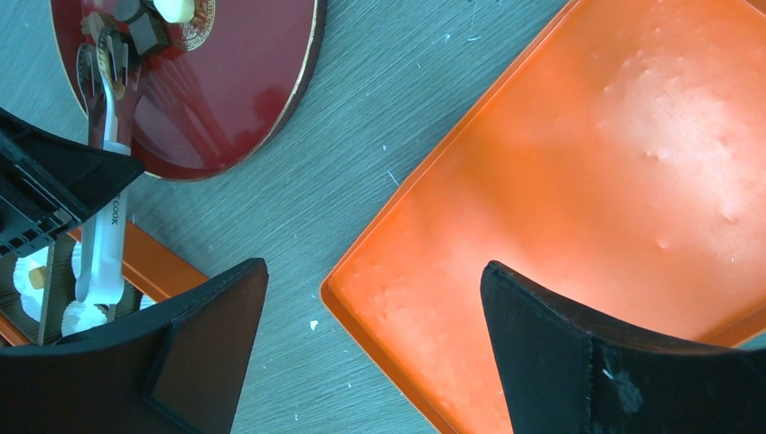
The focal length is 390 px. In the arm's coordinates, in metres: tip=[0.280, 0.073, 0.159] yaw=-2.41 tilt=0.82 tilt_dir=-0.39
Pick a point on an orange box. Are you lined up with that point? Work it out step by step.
Orange box: pixel (592, 181)
Where the gripper would land if it went straight down: (458, 217)
Offset right in the picture ≈ 0.084 m
Offset up in the picture ≈ 0.028 m
Picture right, in the arm's axes = (cos(yaw), sin(yaw)) = (cos(-2.41), sin(-2.41)) = (-0.744, -0.668)
Picture up, in the arm's axes = (-sin(yaw), cos(yaw)) = (0.668, -0.744)
Move = offset right × picture right + offset up × picture up = 0.084 × (-0.744, -0.668) + 0.028 × (0.668, -0.744) = (-0.044, -0.077) m
Target = tip + move = (0.280, 0.073) + (-0.044, -0.077) = (0.236, -0.004) m
Distance to move = √((-0.044)² + (-0.077)²) = 0.089 m
Lined up (within 0.02 m)? 0.089 ≥ 0.02, so no
